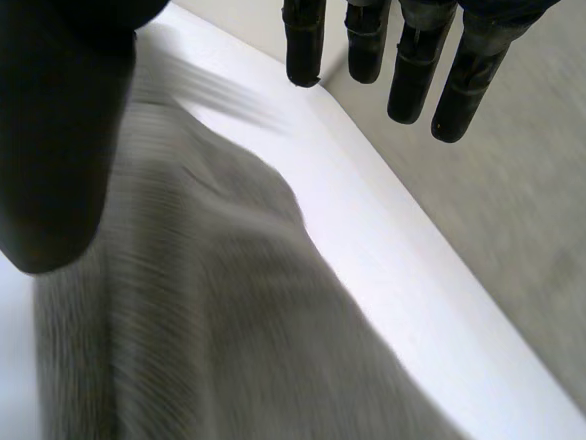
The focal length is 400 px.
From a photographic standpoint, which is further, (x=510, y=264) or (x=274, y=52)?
(x=274, y=52)

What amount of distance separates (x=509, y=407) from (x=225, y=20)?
2.309ft

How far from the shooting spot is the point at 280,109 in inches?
23.24

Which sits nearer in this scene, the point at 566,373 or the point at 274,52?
the point at 566,373

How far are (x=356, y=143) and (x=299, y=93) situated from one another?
13.9 centimetres

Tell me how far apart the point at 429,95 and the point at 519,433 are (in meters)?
0.55

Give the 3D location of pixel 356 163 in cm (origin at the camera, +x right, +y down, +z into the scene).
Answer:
(10.2, -9.1, 63.7)

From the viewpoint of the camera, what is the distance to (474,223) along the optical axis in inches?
25.14

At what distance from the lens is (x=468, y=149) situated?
0.66m

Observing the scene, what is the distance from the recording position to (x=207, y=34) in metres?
0.63

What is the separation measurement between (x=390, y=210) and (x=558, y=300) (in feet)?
0.86

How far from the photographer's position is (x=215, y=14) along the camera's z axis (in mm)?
673

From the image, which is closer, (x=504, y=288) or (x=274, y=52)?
(x=504, y=288)

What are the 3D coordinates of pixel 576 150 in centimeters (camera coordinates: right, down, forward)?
(39.9, -9.8, 55.4)

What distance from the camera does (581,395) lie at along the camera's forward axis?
1.691 feet

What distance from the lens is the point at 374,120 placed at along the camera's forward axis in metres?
0.80

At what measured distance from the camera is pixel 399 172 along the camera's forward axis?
74.5 cm

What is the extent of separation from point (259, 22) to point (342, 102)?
247mm

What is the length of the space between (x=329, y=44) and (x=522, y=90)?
39.2 cm

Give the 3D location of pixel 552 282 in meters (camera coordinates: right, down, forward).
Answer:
(0.365, 0.088, 0.554)

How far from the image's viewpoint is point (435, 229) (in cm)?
67.0
